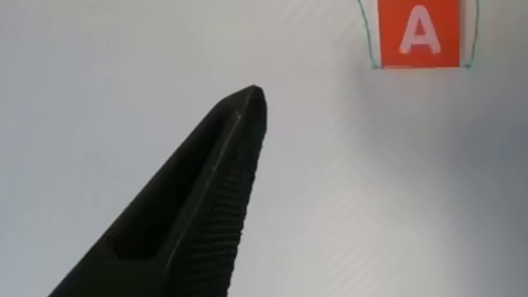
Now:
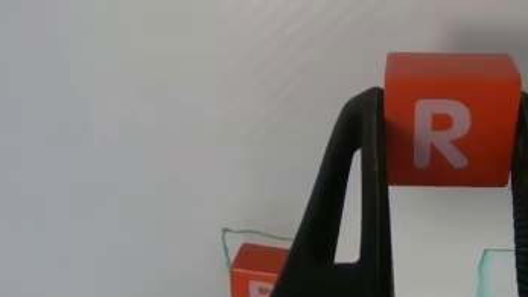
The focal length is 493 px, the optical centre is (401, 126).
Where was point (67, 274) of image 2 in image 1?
[509, 282]
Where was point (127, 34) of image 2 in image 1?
out of view
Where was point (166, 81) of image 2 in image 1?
out of view
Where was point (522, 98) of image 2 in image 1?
on the gripper
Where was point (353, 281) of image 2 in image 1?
on the gripper
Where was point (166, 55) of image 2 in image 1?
out of view
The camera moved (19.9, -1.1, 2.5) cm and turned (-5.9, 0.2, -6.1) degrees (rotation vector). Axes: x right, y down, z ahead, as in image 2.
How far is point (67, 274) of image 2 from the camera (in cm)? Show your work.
Match in image 1: (509, 282)
Lens distortion: small
Corrected for the turn = (509, 282) rotated by (5.9, -0.2, 6.1) degrees = (490, 238)
Parallax in x = 490 - 67 = 423 px
Pixels from centre = 490 - 401 = 89 px
Depth = (focal length * move right - pixels from centre * move ahead) / parallax = (493 * 19.9 - 89 * 2.5) / 423 = (9810.7 - 222.5) / 423 = 9588.2 / 423 = 22.7 cm
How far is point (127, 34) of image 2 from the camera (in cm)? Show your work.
Match in image 1: out of view, so can't triangulate
Depth by eye: about 16.7 cm
